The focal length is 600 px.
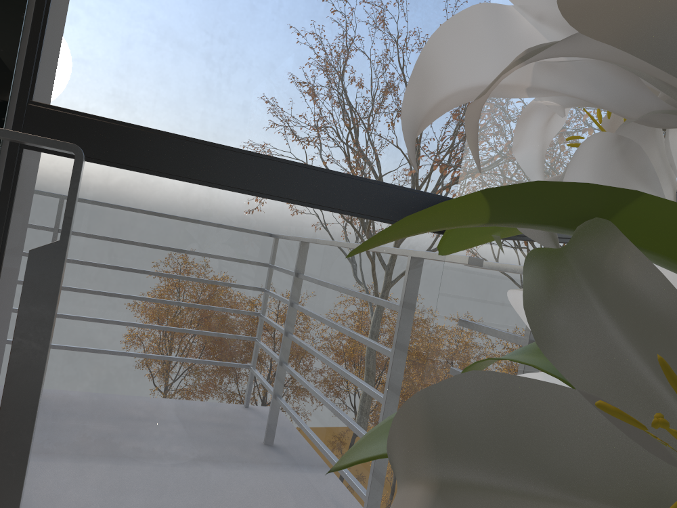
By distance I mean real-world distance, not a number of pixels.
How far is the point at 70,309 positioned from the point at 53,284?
2708 mm

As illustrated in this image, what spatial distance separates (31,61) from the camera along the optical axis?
1.14 m

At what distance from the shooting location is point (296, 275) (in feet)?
23.5

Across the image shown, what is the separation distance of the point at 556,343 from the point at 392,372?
6290mm

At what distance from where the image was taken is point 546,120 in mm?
351

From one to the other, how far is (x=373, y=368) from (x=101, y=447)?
1829 centimetres

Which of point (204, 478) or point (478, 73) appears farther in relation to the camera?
point (204, 478)

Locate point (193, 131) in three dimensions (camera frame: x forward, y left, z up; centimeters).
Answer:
(367, 89, 75)

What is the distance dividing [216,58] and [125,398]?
416 centimetres

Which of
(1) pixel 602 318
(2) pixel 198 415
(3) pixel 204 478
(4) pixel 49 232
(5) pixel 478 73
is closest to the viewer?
(1) pixel 602 318

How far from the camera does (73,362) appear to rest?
3.19m

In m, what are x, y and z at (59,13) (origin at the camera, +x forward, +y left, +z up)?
(5.37, 2.51, 2.16)

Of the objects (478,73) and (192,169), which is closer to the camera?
(478,73)

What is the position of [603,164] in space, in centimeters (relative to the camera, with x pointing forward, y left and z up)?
(30, -13, 4)

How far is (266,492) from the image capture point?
20.4 ft

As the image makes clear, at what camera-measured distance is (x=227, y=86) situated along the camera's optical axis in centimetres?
376

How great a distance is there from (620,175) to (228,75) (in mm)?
3650

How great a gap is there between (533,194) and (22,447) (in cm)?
94

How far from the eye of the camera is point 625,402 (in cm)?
19

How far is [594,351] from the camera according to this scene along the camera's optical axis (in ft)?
0.65

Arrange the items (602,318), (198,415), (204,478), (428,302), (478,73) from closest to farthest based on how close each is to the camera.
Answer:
(602,318) < (478,73) < (428,302) < (204,478) < (198,415)

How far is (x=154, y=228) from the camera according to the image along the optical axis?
11.8ft
